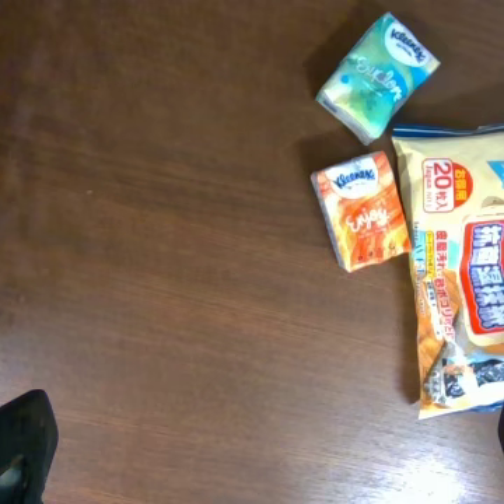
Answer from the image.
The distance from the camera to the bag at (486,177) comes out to 0.319 m.
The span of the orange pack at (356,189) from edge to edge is 0.053 m.
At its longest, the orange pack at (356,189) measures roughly 0.075 m.
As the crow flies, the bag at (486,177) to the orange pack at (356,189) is 0.094 m.
